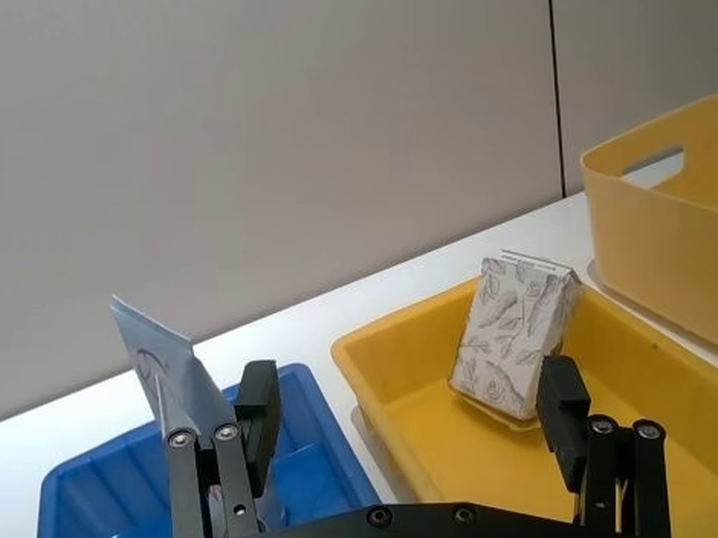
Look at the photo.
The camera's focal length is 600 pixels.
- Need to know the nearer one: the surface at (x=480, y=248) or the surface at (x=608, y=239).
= surface at (x=608, y=239)
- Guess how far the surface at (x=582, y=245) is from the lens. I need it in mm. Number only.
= 623
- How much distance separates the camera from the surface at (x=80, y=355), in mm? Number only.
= 548
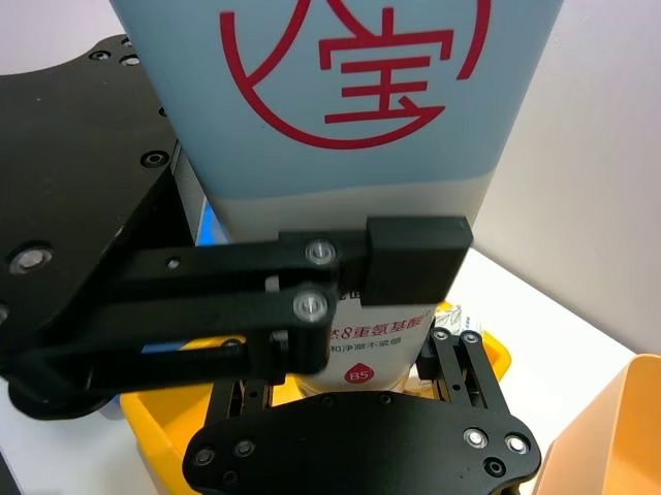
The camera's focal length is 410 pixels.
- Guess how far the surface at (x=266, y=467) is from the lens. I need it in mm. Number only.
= 100
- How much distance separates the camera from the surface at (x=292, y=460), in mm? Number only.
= 102
